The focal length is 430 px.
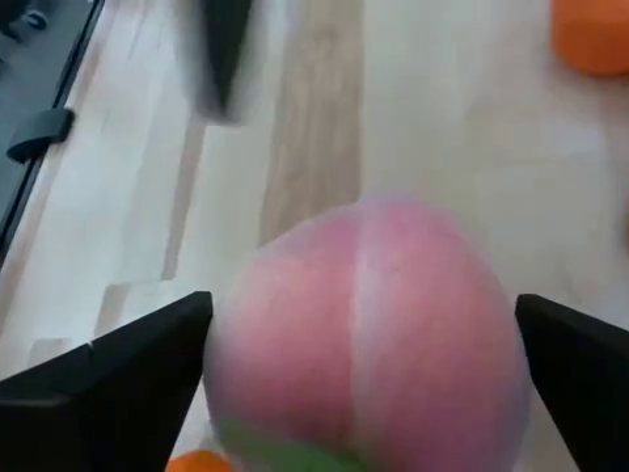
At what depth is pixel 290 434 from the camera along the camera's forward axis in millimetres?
74

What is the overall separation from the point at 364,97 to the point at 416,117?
0.094 feet

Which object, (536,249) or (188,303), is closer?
(188,303)

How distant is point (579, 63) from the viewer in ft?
0.47

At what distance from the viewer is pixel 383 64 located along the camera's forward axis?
196 millimetres

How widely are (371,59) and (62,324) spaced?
0.20m

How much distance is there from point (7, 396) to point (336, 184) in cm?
13.9

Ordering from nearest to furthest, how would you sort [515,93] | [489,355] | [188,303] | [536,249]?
1. [489,355]
2. [188,303]
3. [536,249]
4. [515,93]

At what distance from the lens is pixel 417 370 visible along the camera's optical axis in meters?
0.07

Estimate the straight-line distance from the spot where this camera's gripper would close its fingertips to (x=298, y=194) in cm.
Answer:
8.8

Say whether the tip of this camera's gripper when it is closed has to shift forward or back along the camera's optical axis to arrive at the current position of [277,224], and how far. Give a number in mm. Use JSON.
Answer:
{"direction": "forward", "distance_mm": 75}

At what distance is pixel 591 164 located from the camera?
0.14 meters

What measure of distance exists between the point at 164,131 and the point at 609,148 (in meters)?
0.22

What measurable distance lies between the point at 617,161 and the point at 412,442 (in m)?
0.12

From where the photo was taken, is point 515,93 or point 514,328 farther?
point 515,93

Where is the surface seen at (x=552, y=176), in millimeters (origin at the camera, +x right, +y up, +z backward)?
(81, 20, -141)

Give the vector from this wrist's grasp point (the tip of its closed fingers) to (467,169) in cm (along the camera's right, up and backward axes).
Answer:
(4.2, 4.4, -4.7)

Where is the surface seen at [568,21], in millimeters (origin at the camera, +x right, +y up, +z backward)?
(85, 71, -139)

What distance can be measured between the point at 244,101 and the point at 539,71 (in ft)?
0.46

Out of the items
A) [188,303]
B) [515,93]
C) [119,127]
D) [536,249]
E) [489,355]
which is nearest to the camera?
[489,355]

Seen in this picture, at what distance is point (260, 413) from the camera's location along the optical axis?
0.248 ft

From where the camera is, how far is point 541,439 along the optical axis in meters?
0.11

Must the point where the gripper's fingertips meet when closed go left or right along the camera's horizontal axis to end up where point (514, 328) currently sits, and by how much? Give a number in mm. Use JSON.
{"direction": "right", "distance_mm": 25}

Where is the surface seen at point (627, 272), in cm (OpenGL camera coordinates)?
(9.1, -1.1, -12.0)

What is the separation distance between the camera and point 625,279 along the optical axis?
0.12m

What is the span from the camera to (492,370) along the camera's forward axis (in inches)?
2.86

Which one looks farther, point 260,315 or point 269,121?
point 269,121
